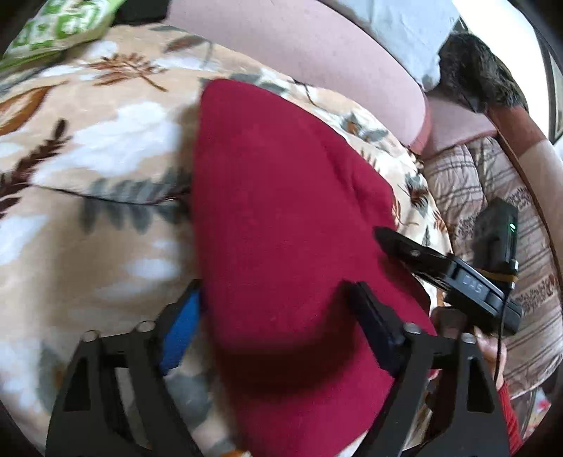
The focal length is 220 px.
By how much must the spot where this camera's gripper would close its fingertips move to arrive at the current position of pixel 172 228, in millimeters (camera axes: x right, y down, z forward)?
(-72, -36, 5)

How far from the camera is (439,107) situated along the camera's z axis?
1.594 ft

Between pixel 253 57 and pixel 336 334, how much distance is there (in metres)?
0.371

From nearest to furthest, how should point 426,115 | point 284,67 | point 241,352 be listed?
point 241,352, point 284,67, point 426,115

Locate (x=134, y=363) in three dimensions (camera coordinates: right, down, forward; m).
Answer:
(-0.047, 0.043, 0.049)

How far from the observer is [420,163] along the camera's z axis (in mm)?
502

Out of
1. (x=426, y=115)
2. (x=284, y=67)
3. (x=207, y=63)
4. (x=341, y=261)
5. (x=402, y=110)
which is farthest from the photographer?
(x=426, y=115)

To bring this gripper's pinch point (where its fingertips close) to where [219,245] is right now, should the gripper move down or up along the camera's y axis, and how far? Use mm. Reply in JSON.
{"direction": "up", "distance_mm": 27}

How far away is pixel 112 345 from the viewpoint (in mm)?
55

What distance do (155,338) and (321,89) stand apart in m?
0.388

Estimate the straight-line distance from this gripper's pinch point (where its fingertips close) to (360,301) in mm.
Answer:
51

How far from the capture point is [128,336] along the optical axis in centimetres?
6.0

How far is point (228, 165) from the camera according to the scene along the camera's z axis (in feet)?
0.399

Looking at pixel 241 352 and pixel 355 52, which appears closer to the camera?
pixel 241 352

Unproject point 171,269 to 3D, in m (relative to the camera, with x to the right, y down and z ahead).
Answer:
(-0.067, 0.025, 0.124)

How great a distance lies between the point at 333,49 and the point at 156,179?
0.365 meters

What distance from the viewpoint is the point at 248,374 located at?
0.093 metres

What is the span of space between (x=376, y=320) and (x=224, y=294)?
0.239 ft

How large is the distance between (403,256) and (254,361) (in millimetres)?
132

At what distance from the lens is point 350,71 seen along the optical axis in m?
0.307

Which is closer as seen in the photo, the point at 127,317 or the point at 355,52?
the point at 127,317

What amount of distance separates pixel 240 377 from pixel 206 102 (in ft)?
0.625

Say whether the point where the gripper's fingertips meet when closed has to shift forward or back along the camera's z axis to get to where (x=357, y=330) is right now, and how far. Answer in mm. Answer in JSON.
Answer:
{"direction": "back", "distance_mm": 27}

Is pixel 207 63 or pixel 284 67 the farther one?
pixel 284 67

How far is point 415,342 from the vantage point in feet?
0.198

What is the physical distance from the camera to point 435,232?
387 millimetres

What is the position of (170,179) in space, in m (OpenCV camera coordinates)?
(-0.081, -0.038, 0.145)
